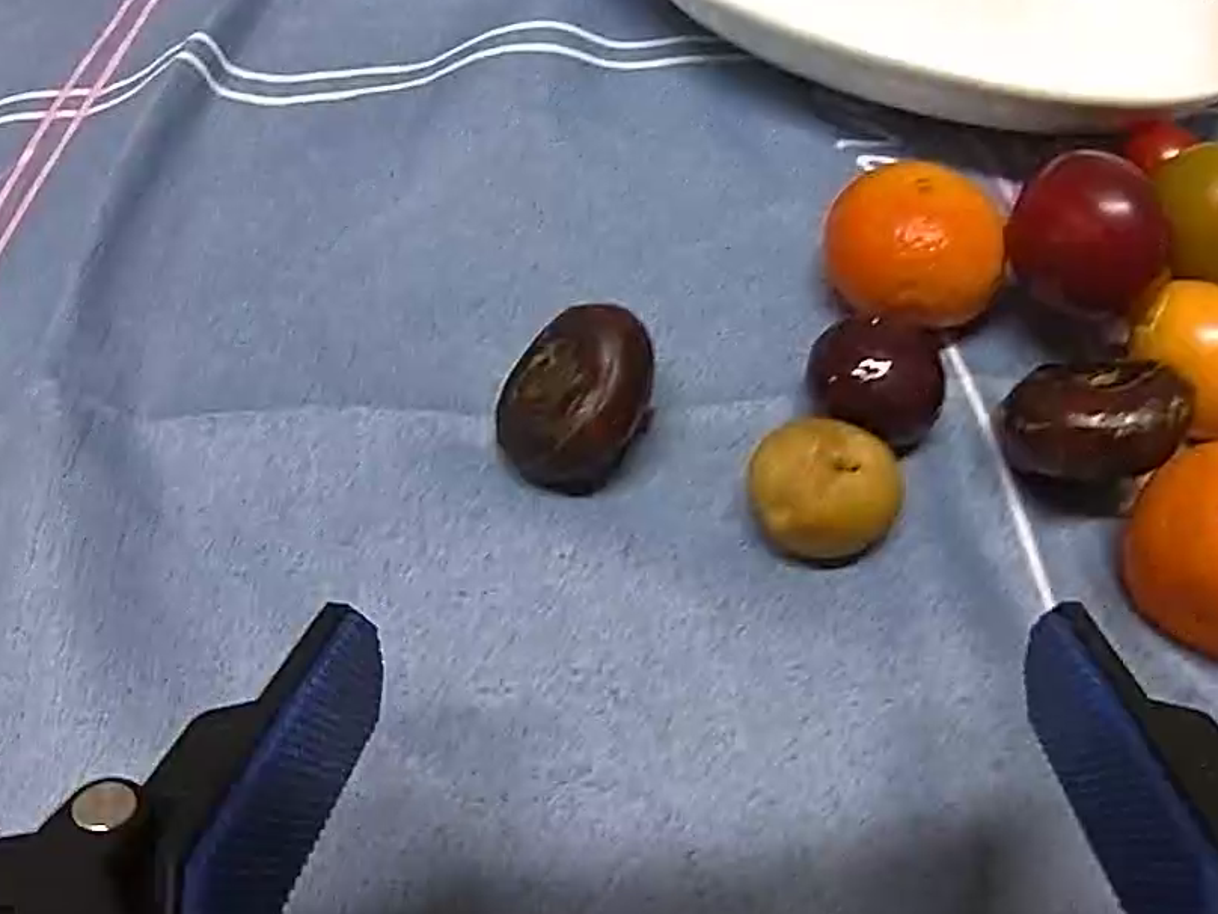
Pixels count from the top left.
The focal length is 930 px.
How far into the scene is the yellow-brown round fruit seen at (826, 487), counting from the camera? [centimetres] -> 16.2 cm
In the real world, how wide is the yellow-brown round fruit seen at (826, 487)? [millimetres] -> 28 mm
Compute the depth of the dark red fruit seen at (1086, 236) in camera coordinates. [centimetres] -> 18.4 cm
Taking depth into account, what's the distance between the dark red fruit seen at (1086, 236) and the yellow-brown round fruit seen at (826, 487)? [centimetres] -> 8.1 cm
